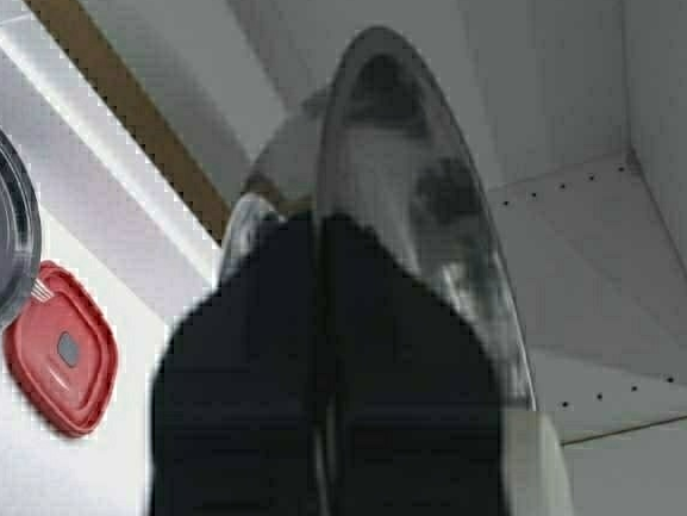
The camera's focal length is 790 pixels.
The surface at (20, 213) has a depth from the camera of 734 mm.
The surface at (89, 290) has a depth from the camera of 841 mm.
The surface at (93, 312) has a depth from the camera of 820 mm.
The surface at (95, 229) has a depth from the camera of 898 mm.
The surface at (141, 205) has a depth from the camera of 893 mm.
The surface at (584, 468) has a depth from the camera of 667 mm.
